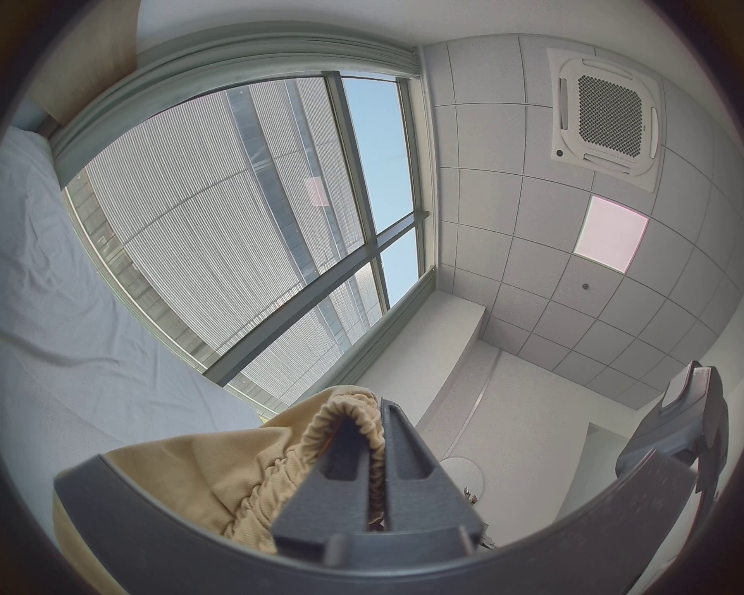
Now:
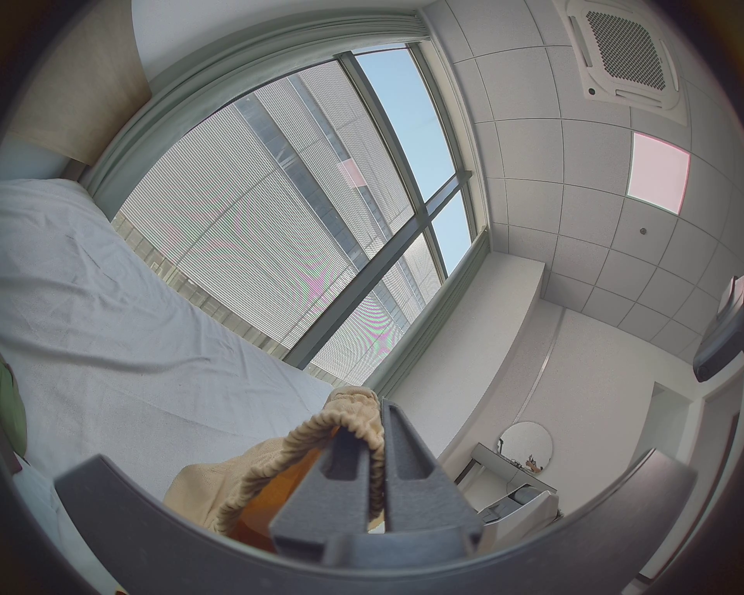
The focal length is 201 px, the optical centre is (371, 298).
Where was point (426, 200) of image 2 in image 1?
[378, 232]
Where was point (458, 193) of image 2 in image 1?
[412, 230]
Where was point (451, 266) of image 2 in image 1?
[394, 298]
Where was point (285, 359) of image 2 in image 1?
[207, 371]
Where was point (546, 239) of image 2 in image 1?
[489, 285]
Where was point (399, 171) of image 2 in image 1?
[357, 199]
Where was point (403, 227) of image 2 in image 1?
[352, 253]
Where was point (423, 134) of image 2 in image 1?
[389, 169]
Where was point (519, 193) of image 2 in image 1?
[469, 239]
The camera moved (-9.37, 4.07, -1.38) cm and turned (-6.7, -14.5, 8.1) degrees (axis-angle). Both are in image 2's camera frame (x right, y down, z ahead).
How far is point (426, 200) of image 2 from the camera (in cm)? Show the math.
Match in image 1: (378, 232)
Lens distortion: too large to triangulate
Depth by eye ≈ 180.6 cm
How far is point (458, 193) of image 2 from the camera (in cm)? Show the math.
Match in image 1: (412, 230)
Lens distortion: too large to triangulate
Depth by eye ≈ 208.9 cm
